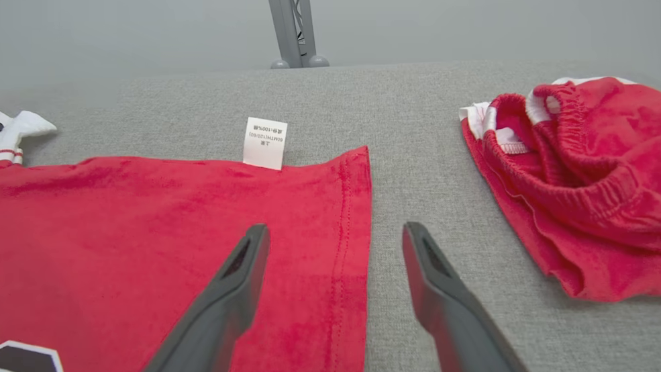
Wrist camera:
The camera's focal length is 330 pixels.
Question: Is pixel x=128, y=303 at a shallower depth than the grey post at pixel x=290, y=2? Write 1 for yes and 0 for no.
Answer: 1

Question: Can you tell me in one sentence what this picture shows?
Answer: A dark two-fingered gripper is held above a grey surface with red fabric items lying on it.

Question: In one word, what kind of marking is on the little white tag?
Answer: Text

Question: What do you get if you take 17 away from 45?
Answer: It leaves 28.

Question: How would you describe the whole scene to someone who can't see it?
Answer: A piece of red fabric with a white tag at its top edge lies spread out on a grey textured surface, and a crumpled red item with gathered edges and bits of white sits to the right. Two dark gripper fingers reach in from the bottom, and a grey post stands beyond the far edge of the surface.

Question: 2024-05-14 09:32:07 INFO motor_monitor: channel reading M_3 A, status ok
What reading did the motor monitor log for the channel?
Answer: The logged channel reading was M_3 A.

